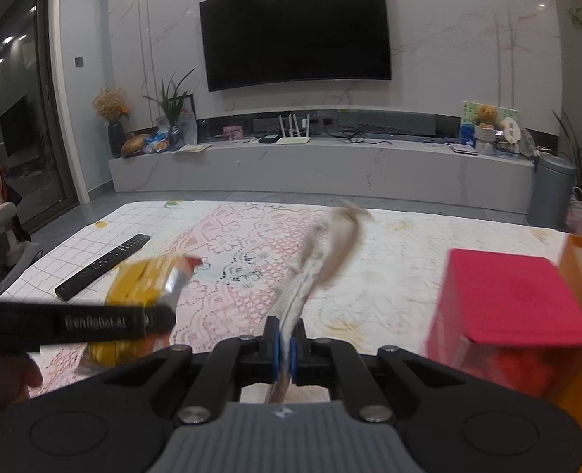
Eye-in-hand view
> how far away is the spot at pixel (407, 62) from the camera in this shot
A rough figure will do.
1.4 meters or so.
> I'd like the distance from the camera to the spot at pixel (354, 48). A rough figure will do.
Its depth is about 1.4 meters.
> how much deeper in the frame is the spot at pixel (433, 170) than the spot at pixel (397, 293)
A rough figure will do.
1.1 meters, approximately.
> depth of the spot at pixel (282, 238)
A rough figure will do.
Somewhere near 0.5 meters.
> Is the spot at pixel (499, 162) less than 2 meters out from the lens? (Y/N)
Y
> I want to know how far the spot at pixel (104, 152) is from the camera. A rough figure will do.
About 2.2 meters.
